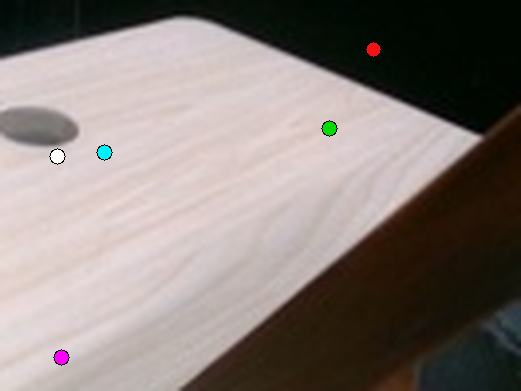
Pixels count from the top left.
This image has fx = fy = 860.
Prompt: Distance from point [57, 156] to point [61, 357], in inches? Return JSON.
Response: {"answer_in": 6.6}

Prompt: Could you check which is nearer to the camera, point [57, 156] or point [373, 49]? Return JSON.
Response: {"answer": "point [57, 156]"}

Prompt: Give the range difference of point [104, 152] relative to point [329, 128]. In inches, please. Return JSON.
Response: {"answer_in": -3.7}

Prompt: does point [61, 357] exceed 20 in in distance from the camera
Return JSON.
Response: {"answer": false}

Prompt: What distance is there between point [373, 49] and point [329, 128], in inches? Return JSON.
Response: {"answer_in": 24.9}

